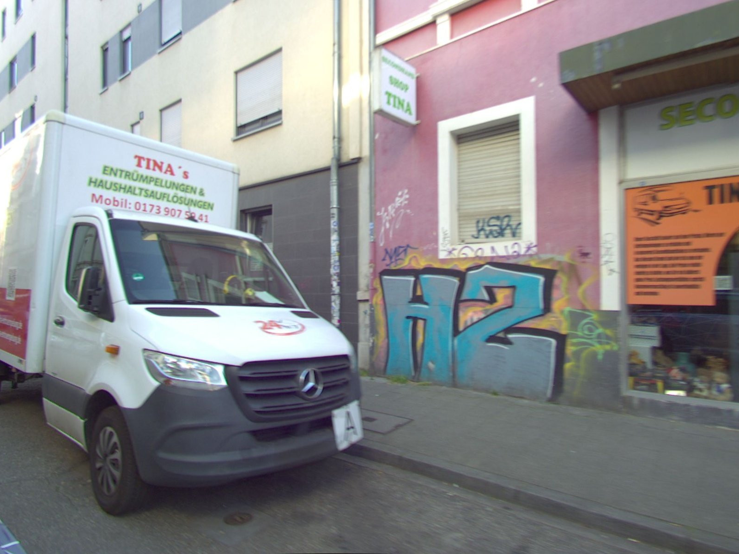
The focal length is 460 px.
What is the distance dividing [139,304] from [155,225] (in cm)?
91

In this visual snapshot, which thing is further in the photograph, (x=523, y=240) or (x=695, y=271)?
(x=523, y=240)

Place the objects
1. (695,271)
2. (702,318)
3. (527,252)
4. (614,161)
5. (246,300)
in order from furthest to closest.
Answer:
(702,318)
(527,252)
(614,161)
(695,271)
(246,300)

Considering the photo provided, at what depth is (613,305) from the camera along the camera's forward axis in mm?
5068

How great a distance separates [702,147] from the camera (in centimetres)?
467

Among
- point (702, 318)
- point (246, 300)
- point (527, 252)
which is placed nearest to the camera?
point (246, 300)

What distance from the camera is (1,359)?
557 centimetres

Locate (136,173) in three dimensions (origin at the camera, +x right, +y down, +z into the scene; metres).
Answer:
(-2.42, -1.05, 4.63)

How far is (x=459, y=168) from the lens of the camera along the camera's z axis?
21.1ft

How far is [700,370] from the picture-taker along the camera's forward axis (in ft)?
16.8

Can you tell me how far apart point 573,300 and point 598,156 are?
1.53 meters

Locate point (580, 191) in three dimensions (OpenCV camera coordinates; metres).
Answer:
(2.32, -0.91, 5.27)

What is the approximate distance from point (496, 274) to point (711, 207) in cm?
217

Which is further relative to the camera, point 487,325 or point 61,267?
point 487,325

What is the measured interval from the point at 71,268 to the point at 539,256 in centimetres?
490

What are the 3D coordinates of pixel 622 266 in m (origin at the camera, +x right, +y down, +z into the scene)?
(2.64, -0.10, 5.04)

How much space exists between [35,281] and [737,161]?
21.4 ft

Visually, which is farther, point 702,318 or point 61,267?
point 702,318

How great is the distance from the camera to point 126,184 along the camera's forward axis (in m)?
4.52

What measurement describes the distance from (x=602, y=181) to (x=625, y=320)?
146 centimetres

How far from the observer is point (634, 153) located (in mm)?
5018

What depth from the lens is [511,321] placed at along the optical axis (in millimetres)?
5733

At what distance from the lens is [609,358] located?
5.06 meters
